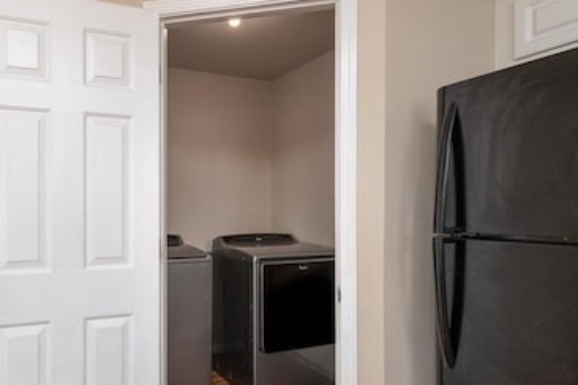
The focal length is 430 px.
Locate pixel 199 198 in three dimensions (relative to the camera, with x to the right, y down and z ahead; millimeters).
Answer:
(-726, 47, 3401)

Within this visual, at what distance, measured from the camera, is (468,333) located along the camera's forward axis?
1384 mm

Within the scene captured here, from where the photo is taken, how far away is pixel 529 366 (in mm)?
1256

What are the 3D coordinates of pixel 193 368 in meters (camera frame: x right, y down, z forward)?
(-0.60, 1.11, 2.62)

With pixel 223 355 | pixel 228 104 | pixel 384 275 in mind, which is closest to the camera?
pixel 384 275

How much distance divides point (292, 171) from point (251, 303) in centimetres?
124

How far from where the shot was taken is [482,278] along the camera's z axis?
4.44ft

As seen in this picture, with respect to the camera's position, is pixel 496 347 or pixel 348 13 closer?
pixel 496 347

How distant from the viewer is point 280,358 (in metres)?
2.77

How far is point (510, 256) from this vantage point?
1.29 m

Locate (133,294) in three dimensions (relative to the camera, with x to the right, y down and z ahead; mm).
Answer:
(-586, 384, 1539)

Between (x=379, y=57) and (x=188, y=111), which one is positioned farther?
(x=188, y=111)

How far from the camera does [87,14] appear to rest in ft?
4.82

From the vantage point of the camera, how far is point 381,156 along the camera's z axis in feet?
5.21

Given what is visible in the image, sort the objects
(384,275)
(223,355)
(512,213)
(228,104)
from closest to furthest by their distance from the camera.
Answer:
(512,213) → (384,275) → (223,355) → (228,104)

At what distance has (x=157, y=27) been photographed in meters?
1.62

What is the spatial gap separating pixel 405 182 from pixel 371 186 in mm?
128

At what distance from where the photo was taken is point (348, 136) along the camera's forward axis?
1605 millimetres

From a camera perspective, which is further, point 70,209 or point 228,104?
point 228,104

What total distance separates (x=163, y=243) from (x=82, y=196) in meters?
0.37

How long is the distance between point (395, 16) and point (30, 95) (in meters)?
1.28

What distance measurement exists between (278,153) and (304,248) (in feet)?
3.25

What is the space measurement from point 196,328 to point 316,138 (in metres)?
1.60
